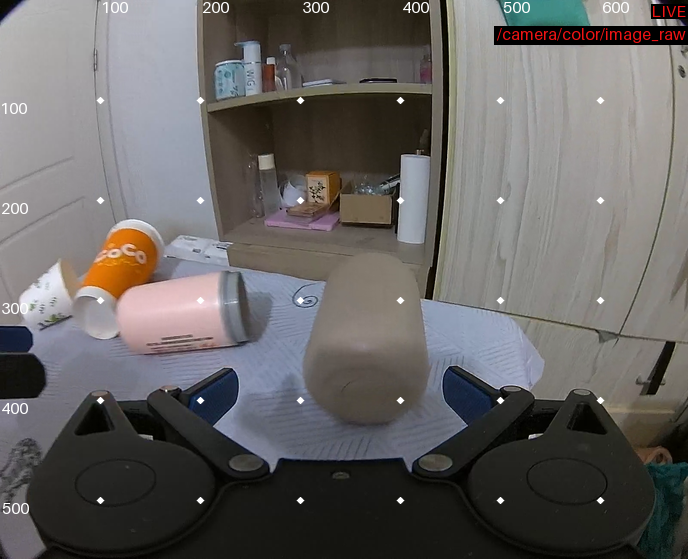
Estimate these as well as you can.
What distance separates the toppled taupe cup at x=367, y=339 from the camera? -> 156 millimeters
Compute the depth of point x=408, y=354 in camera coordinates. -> 155 millimeters
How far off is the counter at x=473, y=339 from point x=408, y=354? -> 131 millimeters
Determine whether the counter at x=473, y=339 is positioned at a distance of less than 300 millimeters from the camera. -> yes
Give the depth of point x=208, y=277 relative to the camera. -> 233 millimeters
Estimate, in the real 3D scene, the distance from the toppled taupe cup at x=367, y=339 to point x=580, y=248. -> 446 millimeters
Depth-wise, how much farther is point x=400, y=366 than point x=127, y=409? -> 80 millimeters
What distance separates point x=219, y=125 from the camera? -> 596 millimeters
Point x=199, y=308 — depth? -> 220 millimeters
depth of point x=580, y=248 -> 393 millimeters
